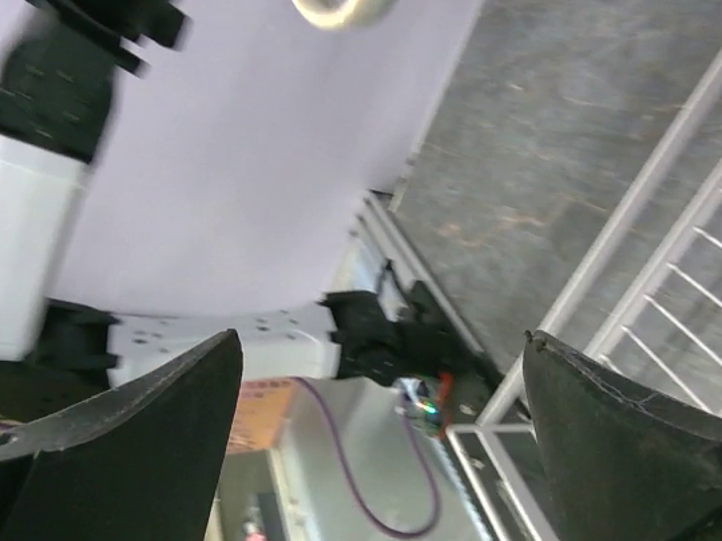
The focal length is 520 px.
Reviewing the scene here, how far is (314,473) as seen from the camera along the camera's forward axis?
2.797 ft

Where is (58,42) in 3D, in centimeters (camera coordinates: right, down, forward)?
(-15.3, -11.5, 27.3)

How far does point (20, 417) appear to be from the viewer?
397 millimetres

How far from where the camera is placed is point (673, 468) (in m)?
0.069

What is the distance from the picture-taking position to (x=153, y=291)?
78.6 cm

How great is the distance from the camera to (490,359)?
51.6cm

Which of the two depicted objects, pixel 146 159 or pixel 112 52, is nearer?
pixel 112 52

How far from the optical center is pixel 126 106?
2.066 feet

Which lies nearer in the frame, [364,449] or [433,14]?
[433,14]

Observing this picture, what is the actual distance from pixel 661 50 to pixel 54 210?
0.447m

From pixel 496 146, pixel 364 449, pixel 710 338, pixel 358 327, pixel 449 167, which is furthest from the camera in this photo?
pixel 364 449

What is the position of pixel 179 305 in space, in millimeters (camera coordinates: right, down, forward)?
(-277, 54, 813)

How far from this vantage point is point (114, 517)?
0.080 m

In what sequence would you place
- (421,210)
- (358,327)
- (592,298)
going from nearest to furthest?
(592,298) → (358,327) → (421,210)

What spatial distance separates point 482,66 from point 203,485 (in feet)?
1.912

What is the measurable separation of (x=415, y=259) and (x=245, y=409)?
0.505 meters

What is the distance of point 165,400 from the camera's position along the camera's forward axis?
0.098 m

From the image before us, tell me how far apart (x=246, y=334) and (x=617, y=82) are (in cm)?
37.9

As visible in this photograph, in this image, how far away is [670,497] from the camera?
7.0cm

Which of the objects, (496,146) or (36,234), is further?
(496,146)

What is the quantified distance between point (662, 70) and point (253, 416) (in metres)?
0.857

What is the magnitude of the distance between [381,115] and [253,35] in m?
0.199

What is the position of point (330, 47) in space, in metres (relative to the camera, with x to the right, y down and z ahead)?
(-0.037, -0.278, 0.661)
